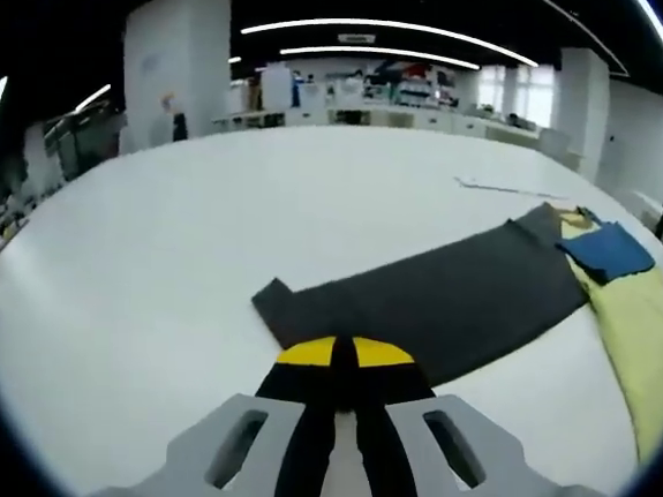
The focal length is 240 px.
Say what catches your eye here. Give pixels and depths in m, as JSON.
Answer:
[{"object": "grey sleeve", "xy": [424, 299], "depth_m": 0.165}]

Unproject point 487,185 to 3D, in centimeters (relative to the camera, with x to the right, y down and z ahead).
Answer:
(27.1, -10.8, 35.4)

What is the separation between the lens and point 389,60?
461.0cm

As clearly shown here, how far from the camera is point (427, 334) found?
0.140m

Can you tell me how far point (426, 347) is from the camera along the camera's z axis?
0.132 m

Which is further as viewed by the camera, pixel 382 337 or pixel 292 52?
pixel 292 52

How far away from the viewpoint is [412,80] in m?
4.754

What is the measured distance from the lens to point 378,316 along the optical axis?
155 mm

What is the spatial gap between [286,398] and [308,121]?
2.229 metres

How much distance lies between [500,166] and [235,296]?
61.3 cm

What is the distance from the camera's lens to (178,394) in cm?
10.4

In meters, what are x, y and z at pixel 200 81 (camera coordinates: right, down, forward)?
(-1.384, -1.684, 1.811)

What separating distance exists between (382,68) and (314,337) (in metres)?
6.520

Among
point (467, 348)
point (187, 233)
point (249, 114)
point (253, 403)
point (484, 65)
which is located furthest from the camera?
point (484, 65)

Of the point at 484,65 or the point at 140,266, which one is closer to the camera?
the point at 140,266

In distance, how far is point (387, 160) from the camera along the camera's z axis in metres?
0.446

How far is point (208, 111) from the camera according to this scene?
2.069m

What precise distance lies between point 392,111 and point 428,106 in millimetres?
3545
